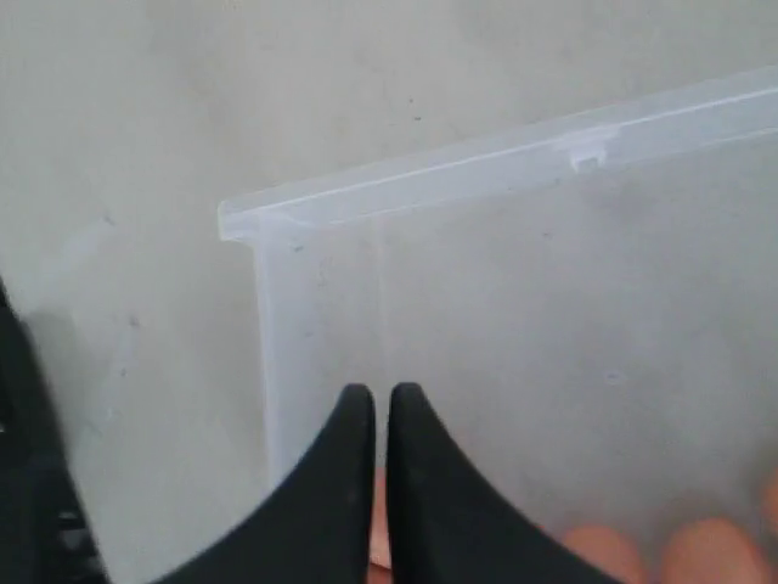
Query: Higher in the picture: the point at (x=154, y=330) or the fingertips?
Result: the point at (x=154, y=330)
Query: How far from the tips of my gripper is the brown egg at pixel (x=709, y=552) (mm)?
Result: 204 millimeters
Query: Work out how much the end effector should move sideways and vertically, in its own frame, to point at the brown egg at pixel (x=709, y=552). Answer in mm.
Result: right by 134 millimeters, down by 125 millimeters
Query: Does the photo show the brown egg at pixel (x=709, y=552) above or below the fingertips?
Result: below
